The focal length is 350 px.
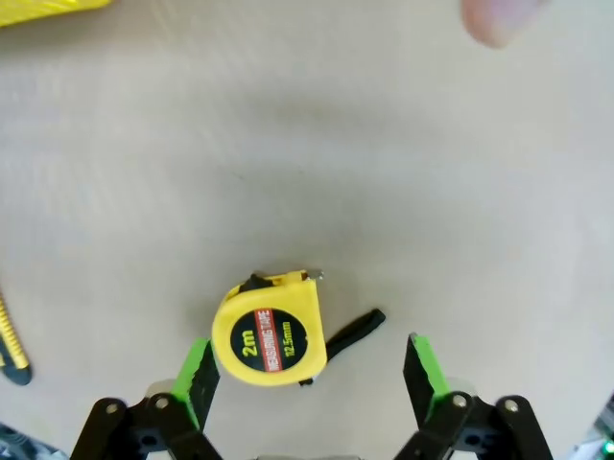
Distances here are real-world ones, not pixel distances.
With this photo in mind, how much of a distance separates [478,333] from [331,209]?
0.422ft

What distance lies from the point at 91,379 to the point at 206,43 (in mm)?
225

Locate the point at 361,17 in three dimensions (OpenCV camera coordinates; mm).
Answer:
(26, -110, 146)

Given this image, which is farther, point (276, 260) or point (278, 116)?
point (276, 260)

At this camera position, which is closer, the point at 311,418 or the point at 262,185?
the point at 262,185

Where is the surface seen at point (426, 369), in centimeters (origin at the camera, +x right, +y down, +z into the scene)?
(4.0, 4.4, 10.9)

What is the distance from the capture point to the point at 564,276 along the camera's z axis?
197 millimetres

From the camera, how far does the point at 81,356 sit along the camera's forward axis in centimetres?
19.2

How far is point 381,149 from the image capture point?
16.6cm

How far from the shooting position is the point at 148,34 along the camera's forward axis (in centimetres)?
14.1

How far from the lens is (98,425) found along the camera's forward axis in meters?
0.076

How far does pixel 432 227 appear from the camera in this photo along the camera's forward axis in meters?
0.180

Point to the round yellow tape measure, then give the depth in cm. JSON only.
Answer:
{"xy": [271, 331], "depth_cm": 16.8}

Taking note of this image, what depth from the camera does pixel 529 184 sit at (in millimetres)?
176

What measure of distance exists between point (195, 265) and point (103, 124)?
91mm

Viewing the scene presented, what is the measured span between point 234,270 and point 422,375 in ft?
0.358

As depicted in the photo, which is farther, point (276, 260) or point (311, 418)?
point (311, 418)

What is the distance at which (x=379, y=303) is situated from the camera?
0.626 feet
